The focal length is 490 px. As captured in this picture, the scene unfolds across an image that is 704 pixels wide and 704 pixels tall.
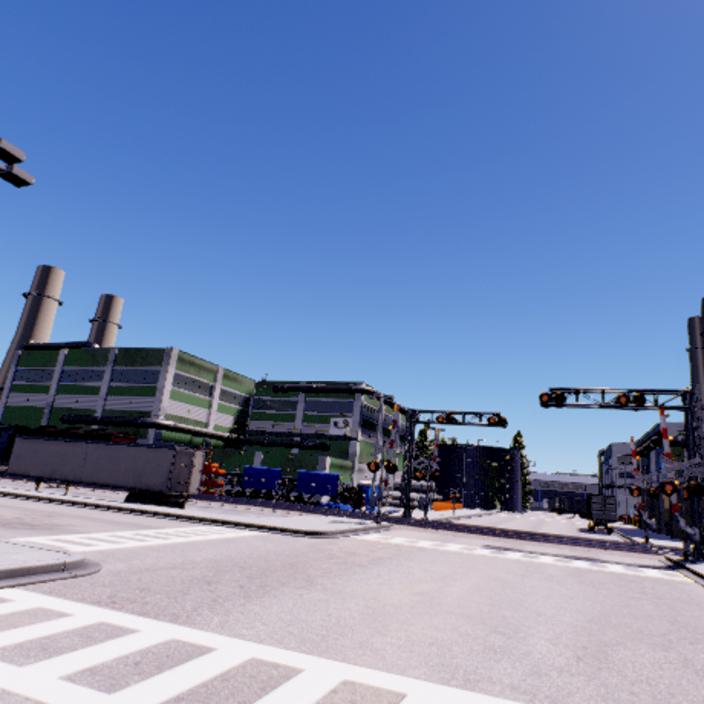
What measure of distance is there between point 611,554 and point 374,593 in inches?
797

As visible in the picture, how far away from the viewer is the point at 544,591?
1343cm

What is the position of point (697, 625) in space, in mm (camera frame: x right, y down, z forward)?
(8001, 6356, 10723)

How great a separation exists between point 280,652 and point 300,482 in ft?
124

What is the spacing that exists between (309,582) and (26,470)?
32.4 meters

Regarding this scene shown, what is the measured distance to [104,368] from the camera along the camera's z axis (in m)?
58.0

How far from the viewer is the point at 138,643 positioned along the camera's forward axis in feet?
23.2

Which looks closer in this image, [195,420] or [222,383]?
[195,420]

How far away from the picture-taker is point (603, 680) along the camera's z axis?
22.5 feet

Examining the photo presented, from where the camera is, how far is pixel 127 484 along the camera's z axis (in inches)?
1250

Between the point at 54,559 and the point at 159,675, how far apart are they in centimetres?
661

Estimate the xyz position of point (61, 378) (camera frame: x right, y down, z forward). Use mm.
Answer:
(-34111, 3410, 60391)

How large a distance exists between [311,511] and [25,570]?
25.2 meters

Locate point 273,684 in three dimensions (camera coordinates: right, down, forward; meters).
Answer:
(-0.94, 4.07, 5.97)

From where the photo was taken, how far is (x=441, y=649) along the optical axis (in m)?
7.72

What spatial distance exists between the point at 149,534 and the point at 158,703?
14631mm

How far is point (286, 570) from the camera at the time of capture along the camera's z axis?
13.6m

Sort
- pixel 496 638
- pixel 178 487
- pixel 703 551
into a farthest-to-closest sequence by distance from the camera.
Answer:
1. pixel 178 487
2. pixel 703 551
3. pixel 496 638

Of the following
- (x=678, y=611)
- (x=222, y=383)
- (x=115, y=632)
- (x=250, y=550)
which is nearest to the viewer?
(x=115, y=632)

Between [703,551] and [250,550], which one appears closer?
[250,550]

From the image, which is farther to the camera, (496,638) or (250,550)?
(250,550)

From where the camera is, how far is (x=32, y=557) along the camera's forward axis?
1122 cm

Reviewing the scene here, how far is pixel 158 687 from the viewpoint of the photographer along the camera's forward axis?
18.7 feet
